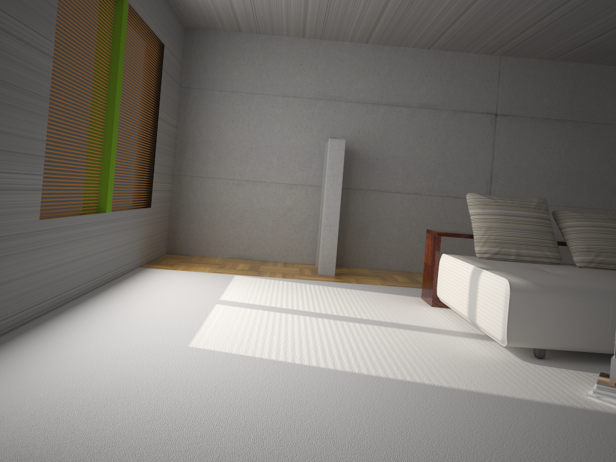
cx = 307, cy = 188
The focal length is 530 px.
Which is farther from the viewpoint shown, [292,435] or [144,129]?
[144,129]

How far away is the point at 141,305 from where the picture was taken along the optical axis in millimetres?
4162

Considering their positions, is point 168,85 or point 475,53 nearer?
point 168,85

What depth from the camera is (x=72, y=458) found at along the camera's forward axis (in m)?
1.85

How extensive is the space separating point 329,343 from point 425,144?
14.9 feet

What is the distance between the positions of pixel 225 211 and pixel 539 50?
4.78m

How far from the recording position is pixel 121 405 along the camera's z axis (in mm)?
2307

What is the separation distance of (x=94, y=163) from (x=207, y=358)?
2493 mm

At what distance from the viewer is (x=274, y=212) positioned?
292 inches

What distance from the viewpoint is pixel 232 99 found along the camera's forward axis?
740 cm

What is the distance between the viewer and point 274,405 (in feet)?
8.02

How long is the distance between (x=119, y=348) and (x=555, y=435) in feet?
7.58

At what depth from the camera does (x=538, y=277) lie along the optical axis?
3766 millimetres

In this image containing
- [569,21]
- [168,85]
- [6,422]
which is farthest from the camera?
[168,85]

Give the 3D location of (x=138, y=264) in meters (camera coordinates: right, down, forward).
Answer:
(-1.89, 0.85, 5.92)

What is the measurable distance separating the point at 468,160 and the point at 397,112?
121 cm

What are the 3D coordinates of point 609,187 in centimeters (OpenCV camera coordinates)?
(429, -1, 757)

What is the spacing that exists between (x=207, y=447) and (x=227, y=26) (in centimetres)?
610

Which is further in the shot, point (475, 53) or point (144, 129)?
point (475, 53)

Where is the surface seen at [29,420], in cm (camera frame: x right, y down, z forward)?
(-110, 92, 211)

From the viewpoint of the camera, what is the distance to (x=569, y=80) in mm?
7563

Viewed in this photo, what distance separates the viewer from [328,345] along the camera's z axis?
11.4 feet

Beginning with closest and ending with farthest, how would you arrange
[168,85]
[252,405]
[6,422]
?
[6,422]
[252,405]
[168,85]
